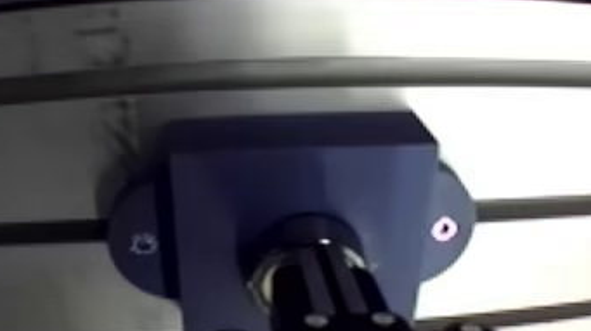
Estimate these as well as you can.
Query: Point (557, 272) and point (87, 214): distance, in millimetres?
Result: Just about 176 millimetres.
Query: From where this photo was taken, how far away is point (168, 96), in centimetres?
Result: The depth is 19.2 centimetres.
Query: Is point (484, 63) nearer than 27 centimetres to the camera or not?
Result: Yes.
